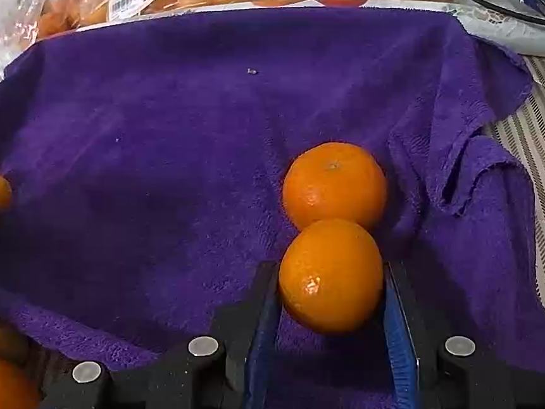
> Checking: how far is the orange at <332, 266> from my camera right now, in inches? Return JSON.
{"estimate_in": 4.0}
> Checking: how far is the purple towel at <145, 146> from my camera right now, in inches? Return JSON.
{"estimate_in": 7.8}
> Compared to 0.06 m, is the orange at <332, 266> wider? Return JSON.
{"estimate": false}
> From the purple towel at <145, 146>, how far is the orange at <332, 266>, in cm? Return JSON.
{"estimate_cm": 14.5}
